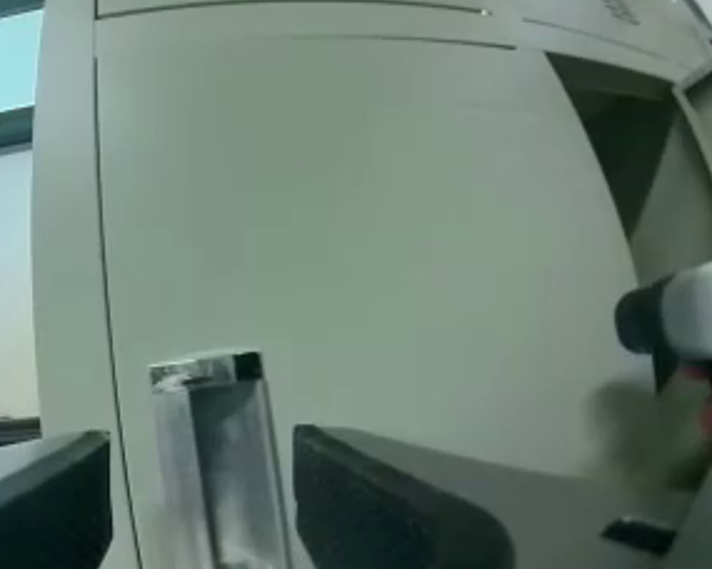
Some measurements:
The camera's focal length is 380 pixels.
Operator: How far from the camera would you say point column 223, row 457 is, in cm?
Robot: 12.3
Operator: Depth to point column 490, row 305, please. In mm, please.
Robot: 182
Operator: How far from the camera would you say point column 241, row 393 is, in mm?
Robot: 135
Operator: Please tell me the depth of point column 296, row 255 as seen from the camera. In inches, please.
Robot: 5.9
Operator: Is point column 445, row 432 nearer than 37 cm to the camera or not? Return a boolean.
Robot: true
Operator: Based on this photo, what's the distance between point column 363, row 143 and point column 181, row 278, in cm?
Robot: 10.4
